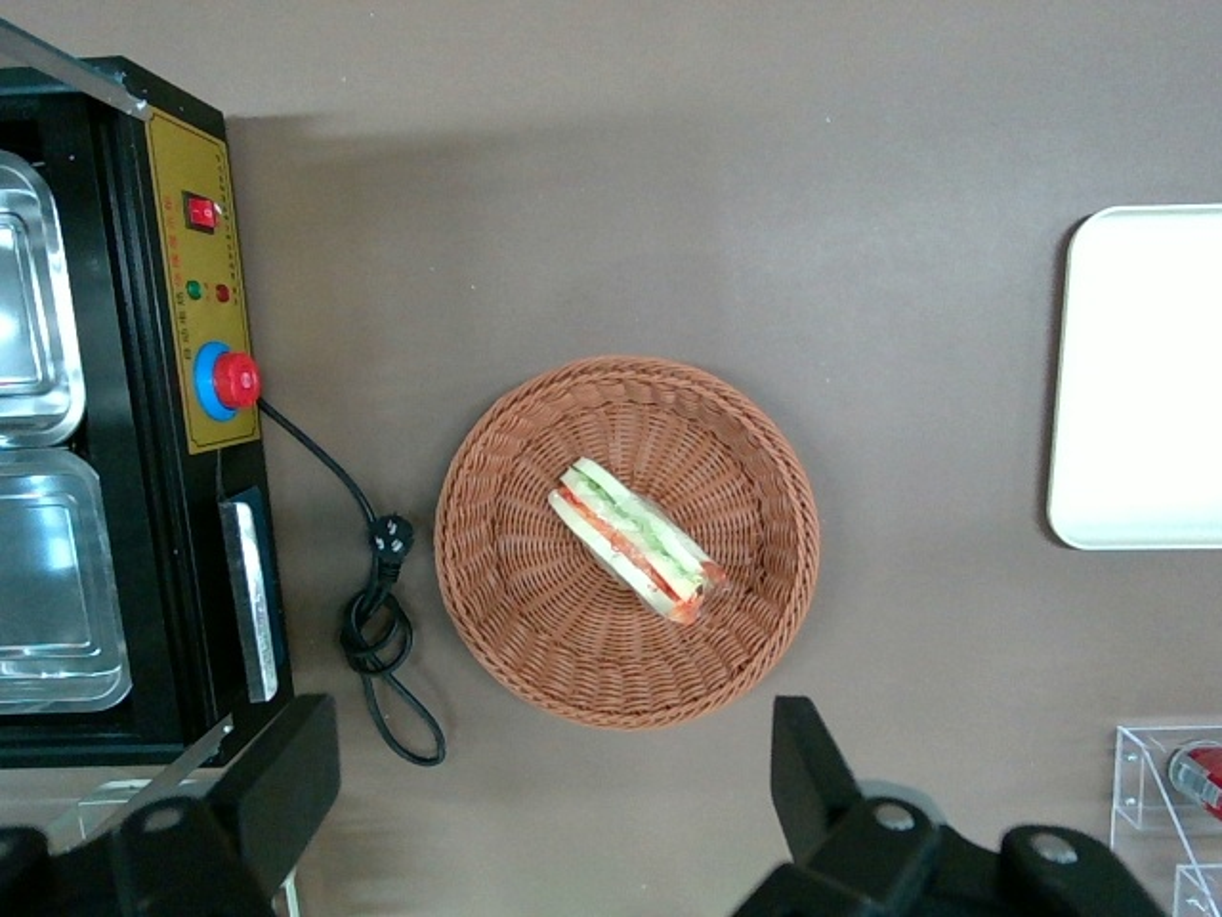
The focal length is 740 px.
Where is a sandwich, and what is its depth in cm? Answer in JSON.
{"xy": [634, 537], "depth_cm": 52.1}
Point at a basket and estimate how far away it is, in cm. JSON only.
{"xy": [506, 574], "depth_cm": 61.5}
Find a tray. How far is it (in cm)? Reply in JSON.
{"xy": [1148, 383], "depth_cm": 57.6}
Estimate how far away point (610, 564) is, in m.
0.53
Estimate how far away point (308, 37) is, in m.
0.57
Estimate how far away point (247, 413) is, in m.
0.59
